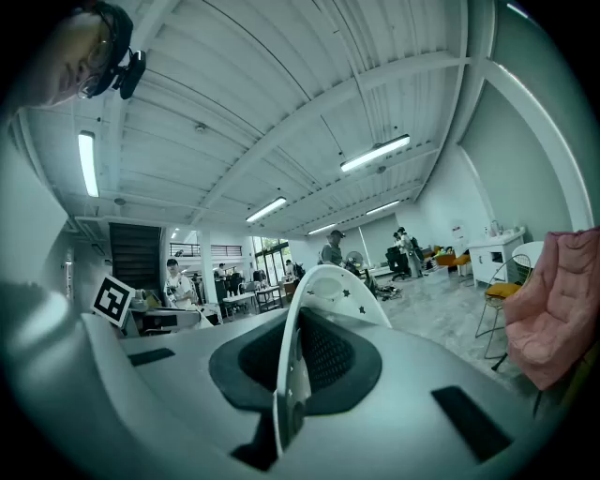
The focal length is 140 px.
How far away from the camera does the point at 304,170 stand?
257.9 centimetres

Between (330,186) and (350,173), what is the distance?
54.3 cm

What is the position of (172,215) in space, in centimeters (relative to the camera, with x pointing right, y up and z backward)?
(-304.1, 55.0, -280.2)

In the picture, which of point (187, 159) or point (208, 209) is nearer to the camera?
point (187, 159)

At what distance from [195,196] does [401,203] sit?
6.155 metres

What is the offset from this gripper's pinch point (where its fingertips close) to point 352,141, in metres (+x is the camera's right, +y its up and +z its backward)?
(0.913, 1.647, -1.885)

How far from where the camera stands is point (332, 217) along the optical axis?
514.5 centimetres

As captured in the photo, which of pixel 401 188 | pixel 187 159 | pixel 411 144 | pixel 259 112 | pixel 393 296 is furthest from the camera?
pixel 401 188

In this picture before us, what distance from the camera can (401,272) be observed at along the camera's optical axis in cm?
429.6

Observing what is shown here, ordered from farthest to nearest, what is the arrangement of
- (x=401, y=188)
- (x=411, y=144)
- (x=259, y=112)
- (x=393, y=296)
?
1. (x=401, y=188)
2. (x=393, y=296)
3. (x=411, y=144)
4. (x=259, y=112)

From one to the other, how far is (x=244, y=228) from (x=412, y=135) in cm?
493.4

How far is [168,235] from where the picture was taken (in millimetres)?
3043

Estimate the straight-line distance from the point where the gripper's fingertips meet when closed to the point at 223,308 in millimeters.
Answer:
4270

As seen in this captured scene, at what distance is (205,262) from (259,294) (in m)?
1.885

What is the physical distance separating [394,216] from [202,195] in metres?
5.813

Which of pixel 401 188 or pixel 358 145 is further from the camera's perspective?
pixel 401 188

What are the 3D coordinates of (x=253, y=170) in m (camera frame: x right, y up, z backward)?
(-0.758, 1.177, -2.281)

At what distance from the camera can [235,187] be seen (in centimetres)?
263.8

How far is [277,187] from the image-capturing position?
297.7 cm

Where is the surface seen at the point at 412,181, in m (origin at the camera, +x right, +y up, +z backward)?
(3.757, 1.825, -3.671)

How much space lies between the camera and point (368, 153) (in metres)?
1.870

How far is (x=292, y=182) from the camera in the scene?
289.2cm

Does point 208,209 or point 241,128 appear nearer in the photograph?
point 241,128

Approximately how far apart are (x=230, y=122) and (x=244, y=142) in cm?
38.2

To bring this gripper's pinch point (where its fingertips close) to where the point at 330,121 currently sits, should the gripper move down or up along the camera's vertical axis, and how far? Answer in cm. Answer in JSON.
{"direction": "up", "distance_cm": 164.8}

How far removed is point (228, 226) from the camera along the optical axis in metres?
4.104

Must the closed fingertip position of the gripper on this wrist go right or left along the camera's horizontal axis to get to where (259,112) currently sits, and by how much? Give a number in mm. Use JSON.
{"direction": "left", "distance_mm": 437}
